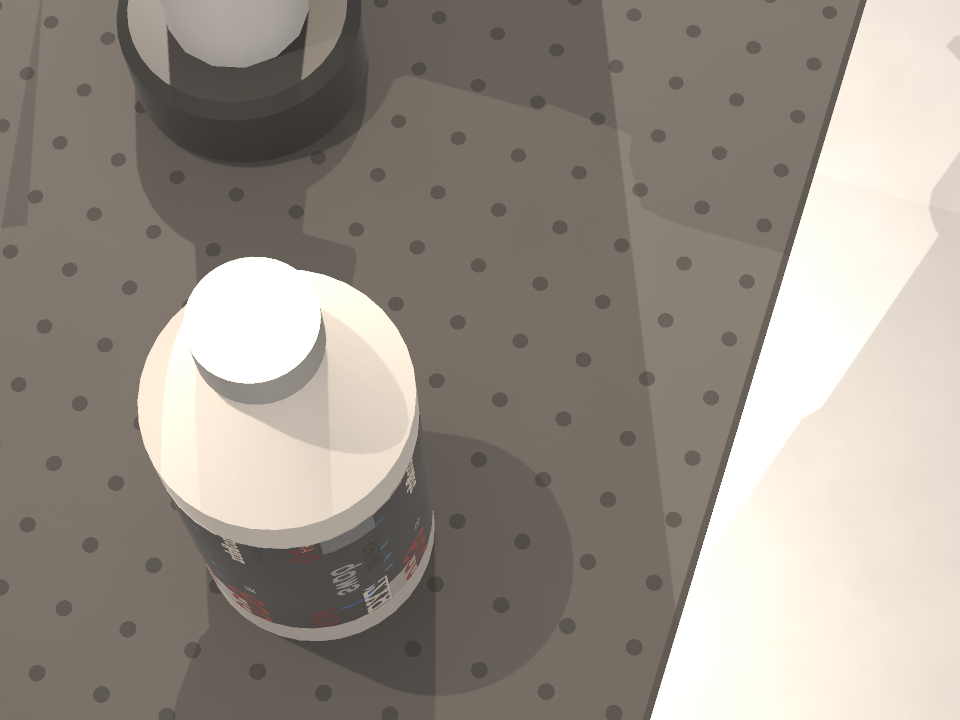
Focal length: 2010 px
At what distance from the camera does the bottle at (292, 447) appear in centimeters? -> 45.5 cm
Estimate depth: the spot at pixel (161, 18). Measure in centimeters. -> 60.4 cm
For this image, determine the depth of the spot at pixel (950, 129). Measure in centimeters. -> 144.7 cm
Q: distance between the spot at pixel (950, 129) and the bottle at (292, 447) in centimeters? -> 107.9 cm
